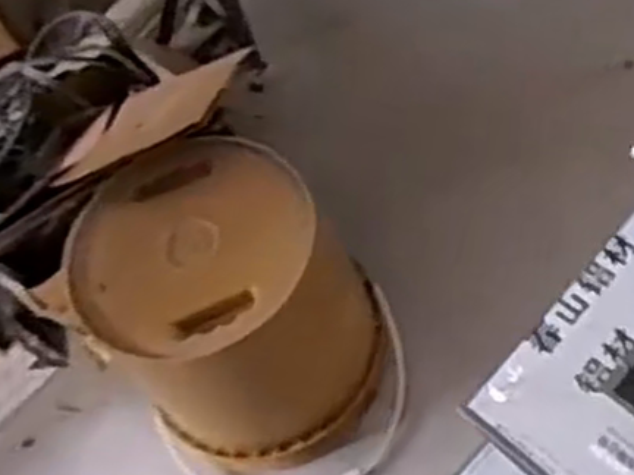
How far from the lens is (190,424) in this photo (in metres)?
1.355

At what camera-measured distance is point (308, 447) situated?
1333mm

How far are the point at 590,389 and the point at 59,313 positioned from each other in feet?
3.324

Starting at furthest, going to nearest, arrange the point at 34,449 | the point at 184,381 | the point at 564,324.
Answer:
the point at 34,449
the point at 184,381
the point at 564,324

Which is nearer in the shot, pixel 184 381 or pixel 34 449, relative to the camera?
pixel 184 381

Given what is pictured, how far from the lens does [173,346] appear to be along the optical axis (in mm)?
1125

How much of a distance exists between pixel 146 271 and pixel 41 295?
0.806 feet

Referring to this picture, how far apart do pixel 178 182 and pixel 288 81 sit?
0.868 meters

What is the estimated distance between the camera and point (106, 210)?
1.191 m

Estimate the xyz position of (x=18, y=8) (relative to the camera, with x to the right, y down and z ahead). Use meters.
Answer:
(-0.471, -0.378, 1.767)

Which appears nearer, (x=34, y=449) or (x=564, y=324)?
(x=564, y=324)

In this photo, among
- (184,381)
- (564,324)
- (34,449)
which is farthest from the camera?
(34,449)

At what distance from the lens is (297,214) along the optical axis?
1.129 m

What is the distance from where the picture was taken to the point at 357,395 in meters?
1.337

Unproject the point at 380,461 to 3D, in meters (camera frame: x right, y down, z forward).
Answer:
(0.088, 0.286, 1.353)

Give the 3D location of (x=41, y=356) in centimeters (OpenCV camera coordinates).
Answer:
(-35.4, 15.4, 149.9)

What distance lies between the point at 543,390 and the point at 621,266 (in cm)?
7.1

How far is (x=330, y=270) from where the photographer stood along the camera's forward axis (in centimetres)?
129.5

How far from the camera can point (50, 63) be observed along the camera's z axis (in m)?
1.576

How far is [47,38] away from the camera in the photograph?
1600 mm

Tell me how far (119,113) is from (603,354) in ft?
3.359

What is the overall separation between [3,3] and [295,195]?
0.849m
